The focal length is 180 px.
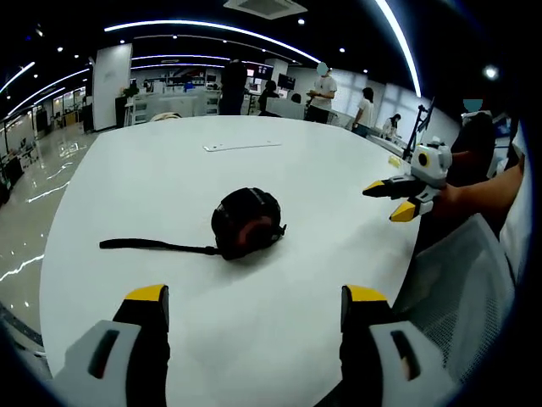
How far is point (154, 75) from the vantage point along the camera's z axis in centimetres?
400.5

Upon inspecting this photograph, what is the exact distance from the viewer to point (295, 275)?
0.225 metres

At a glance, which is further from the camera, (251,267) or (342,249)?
(342,249)

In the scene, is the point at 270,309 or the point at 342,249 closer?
the point at 270,309

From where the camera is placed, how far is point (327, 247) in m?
0.275

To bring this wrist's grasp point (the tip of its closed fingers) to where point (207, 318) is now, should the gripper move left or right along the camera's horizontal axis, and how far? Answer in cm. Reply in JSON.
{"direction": "left", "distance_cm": 6.4}

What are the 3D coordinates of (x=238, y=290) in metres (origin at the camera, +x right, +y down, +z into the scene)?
(-0.030, 0.099, 0.194)

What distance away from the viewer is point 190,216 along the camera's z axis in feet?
0.908

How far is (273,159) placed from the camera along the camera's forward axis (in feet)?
1.732

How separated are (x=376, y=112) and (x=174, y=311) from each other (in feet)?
20.947

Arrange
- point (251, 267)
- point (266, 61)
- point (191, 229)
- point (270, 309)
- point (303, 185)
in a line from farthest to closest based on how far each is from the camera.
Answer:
point (266, 61), point (303, 185), point (191, 229), point (251, 267), point (270, 309)

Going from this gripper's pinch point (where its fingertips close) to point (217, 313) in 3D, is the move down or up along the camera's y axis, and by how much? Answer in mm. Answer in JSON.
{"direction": "down", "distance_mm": 57}

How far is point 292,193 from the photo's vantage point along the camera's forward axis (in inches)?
15.28

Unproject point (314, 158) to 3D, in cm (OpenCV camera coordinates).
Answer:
(18.5, -18.0, 62.1)

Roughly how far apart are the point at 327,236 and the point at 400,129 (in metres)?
5.729

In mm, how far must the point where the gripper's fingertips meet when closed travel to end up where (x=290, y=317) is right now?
94

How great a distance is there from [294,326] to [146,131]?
862mm

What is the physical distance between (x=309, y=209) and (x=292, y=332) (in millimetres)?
241

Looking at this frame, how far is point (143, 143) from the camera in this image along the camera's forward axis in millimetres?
507

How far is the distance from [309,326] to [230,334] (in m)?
0.089

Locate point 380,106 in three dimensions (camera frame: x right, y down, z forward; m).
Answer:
(3.711, -3.200, 4.109)

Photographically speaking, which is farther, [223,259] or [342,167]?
[342,167]

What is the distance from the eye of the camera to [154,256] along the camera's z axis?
0.664ft

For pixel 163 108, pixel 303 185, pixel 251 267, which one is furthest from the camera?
pixel 163 108

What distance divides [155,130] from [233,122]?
41.7 cm

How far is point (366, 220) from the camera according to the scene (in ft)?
1.176

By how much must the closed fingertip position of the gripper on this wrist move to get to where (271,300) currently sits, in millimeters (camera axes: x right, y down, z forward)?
(5, 52, 75)
